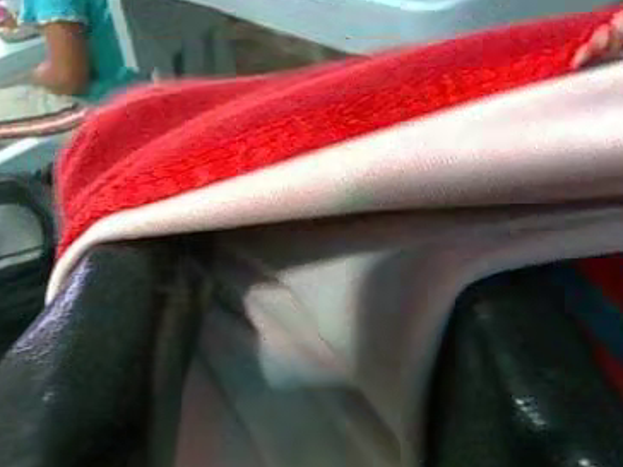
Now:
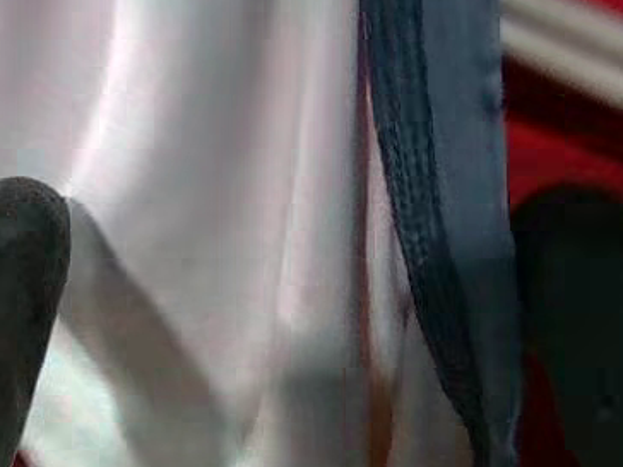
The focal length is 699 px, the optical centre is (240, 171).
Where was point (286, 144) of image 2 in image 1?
out of view
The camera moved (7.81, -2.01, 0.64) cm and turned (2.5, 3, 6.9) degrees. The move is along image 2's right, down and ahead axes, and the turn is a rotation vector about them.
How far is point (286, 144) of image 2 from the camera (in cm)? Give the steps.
In image 1: out of view, so can't triangulate
Estimated depth: about 9.5 cm
